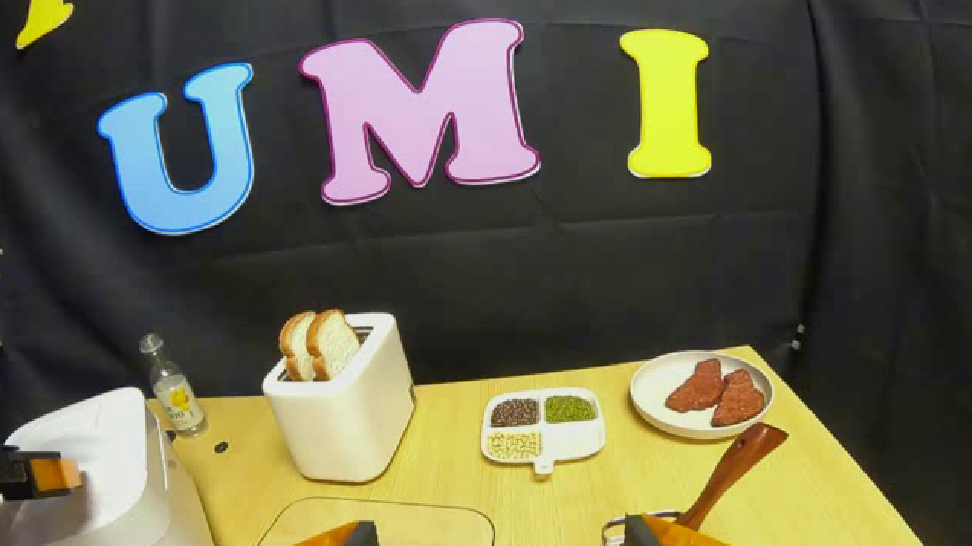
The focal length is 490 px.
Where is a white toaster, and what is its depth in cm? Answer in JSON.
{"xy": [347, 416], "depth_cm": 52.1}
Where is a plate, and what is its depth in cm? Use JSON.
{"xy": [656, 386], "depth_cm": 66.4}
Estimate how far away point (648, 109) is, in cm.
73.8
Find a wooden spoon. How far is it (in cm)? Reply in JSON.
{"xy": [729, 468], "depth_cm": 30.1}
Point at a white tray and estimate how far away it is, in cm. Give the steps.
Location: (543, 427)
Edges: (481, 437), (606, 426)
Size in the image = √((606 − 481)² + (437 − 426)²) = 125 px
Actual size ≈ 16.2 cm
Distance from the camera = focal length × actual size ÷ size in the image = 490 × 16.2 ÷ 125 = 63.5 cm
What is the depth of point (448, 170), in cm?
75.0
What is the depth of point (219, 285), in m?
0.78
